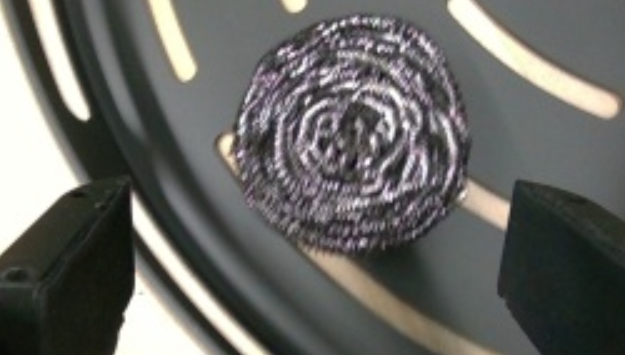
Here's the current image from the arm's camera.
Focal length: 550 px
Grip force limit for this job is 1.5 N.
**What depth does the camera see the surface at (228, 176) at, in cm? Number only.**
16.7

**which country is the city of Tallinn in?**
Estonia

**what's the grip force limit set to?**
1.5 N

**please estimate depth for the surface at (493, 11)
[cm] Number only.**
16.4

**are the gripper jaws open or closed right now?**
The jaws are open, with a wide gap between them.

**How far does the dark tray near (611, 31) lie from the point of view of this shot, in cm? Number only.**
16.2

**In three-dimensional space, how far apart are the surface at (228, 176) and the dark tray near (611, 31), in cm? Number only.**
11.8

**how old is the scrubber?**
The photo can't show how old it is.

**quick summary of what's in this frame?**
A round, shiny coiled scrubber sits on a dark slotted surface, with black gripper fingers at the left and right edges.

